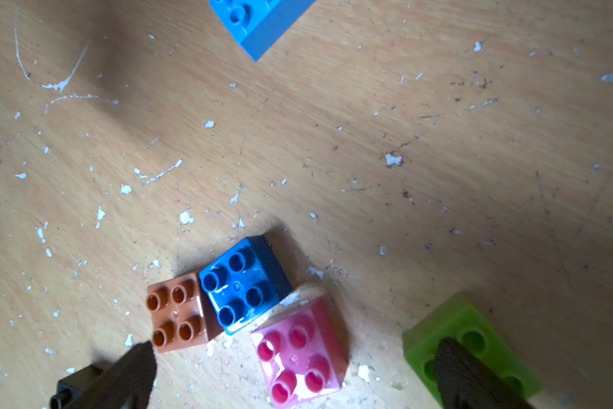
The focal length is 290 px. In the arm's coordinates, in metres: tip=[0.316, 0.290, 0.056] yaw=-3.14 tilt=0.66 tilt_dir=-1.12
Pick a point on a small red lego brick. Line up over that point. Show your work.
Small red lego brick: at (301, 354)
Going straight down, the gripper lands at: (311, 327)
Offset right in the picture ≈ -0.004 m
Offset up in the picture ≈ -0.010 m
Picture right, in the arm's axes = (cos(yaw), sin(yaw)) = (cos(-3.14), sin(-3.14)) = (-1.000, -0.002)
Picture up, in the arm's axes = (-sin(yaw), cos(yaw)) = (0.002, -1.000)
Move = offset right · picture right + offset up · picture up = -0.004 · (-1.000, -0.002) + (-0.010) · (0.002, -1.000) = (0.004, 0.010) m
Goal = tip + move = (0.316, 0.290) + (0.004, 0.010) = (0.320, 0.300) m
Distance to move = √(0.004² + 0.010²) = 0.011 m
Lined up before the move (within 0.02 m)? 0.011 < 0.02, so yes
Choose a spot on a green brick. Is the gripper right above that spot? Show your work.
Green brick: at (455, 319)
Going straight down, the gripper lands at: (311, 327)
Offset right in the picture ≈ 0.054 m
Offset up in the picture ≈ 0.009 m
Picture right, in the arm's axes = (cos(yaw), sin(yaw)) = (cos(-3.14), sin(-3.14)) = (-1.000, -0.002)
Picture up, in the arm's axes = (-sin(yaw), cos(yaw)) = (0.002, -1.000)
Move = offset right · picture right + offset up · picture up = 0.054 · (-1.000, -0.002) + 0.009 · (0.002, -1.000) = (-0.054, -0.009) m
Goal = tip + move = (0.316, 0.290) + (-0.054, -0.009) = (0.262, 0.281) m
Distance to move = √((-0.054)² + (-0.009)²) = 0.055 m
Lined up (within 0.02 m)? 0.055 ≥ 0.02, so no
